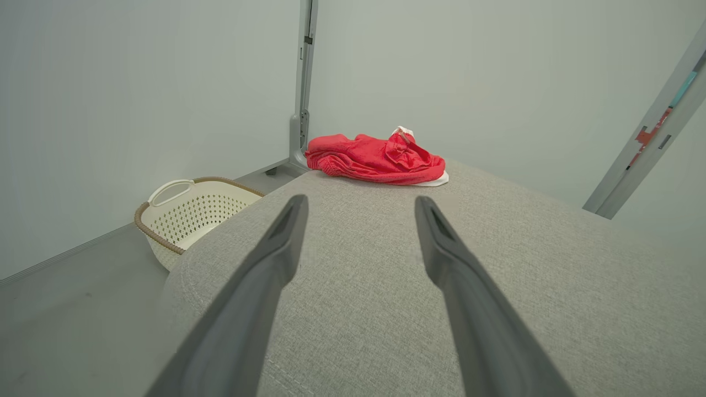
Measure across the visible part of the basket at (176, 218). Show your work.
True span ≈ 25.0 cm
Edges: (148, 241), (227, 178)
Apparent span = √((227 − 148)² + (241 − 178)²) = 101 px
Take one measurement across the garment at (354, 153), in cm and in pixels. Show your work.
True span ≈ 23.4 cm
Edges: (305, 151), (441, 157)
Apparent span = √((441 − 305)² + (157 − 151)²) = 136 px
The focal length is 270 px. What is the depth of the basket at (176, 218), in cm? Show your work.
Depth = focal length × true span ÷ apparent span = 270 × 25.0 ÷ 101 = 66.8 cm
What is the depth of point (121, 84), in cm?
50.3
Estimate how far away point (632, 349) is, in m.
0.227
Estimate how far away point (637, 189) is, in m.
0.636
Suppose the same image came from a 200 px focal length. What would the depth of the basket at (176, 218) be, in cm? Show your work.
Depth = focal length × true span ÷ apparent span = 200 × 25.0 ÷ 101 = 49.5 cm
